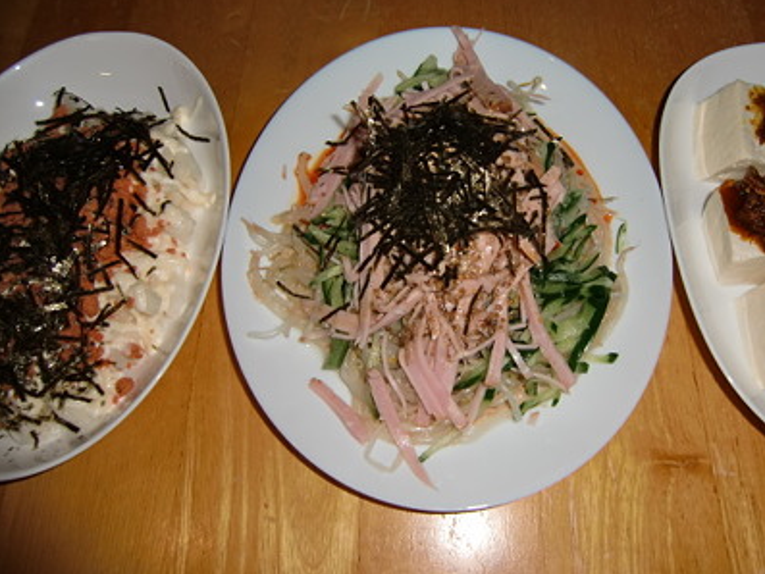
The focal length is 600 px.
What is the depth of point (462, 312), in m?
0.317
